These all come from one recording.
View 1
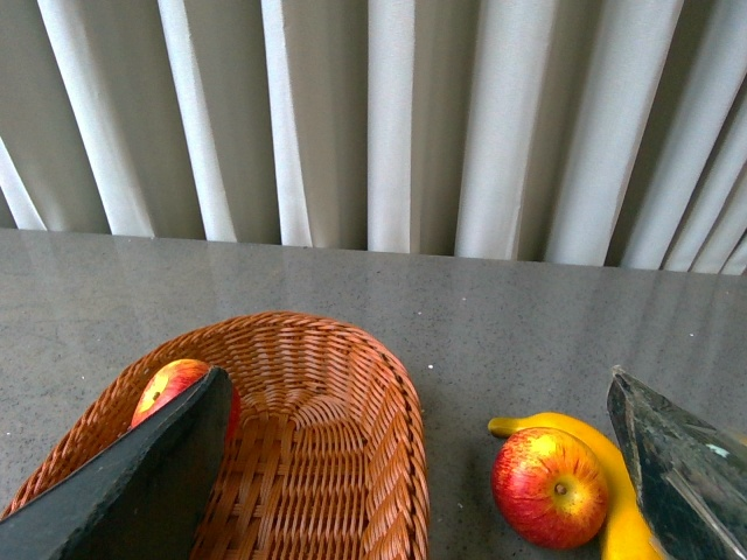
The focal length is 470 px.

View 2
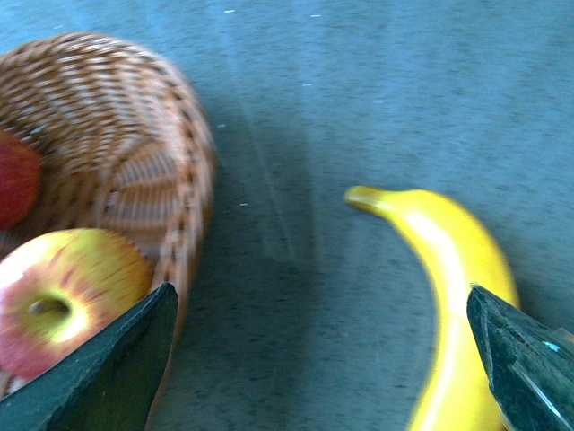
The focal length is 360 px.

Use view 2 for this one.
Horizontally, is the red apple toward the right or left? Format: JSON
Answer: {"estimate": "left"}
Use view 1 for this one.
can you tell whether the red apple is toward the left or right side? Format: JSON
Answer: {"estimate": "right"}
